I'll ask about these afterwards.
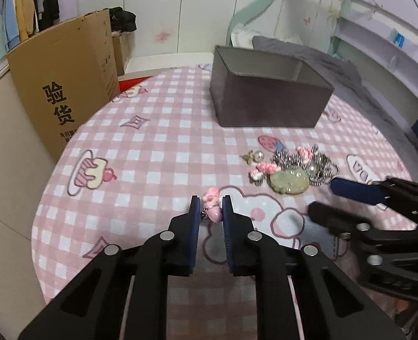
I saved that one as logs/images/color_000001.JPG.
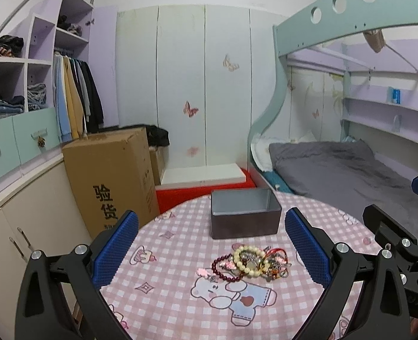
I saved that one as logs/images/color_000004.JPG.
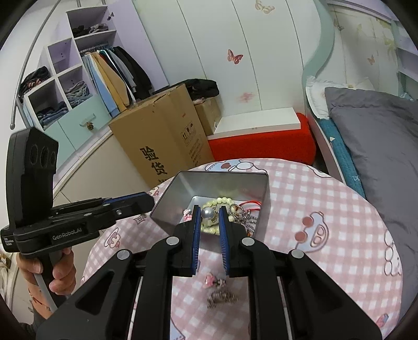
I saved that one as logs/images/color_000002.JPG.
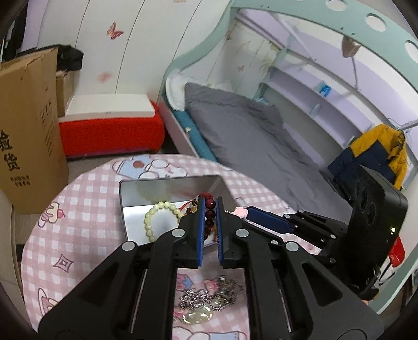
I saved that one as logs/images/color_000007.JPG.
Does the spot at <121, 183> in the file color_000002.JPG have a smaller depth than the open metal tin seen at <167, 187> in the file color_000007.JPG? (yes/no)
No
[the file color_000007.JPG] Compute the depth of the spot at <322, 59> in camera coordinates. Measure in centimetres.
109.7
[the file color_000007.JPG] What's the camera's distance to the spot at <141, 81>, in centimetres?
107.5
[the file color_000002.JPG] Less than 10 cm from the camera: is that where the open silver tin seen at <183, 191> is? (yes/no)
No
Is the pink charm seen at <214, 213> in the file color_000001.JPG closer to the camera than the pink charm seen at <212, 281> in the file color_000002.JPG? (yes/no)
Yes
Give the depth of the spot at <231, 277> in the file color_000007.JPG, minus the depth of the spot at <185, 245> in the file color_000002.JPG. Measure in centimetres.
10.7
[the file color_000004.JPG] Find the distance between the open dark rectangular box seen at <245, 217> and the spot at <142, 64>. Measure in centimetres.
141.8
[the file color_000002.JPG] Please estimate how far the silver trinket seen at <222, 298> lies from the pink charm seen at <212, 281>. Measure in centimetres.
2.8
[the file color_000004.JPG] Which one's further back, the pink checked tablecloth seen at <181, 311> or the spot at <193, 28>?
spot at <193, 28>
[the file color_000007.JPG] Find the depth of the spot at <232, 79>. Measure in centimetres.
147.4
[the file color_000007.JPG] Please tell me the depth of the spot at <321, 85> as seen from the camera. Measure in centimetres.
113.9
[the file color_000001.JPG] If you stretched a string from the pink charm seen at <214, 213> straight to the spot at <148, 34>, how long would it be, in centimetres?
133.7
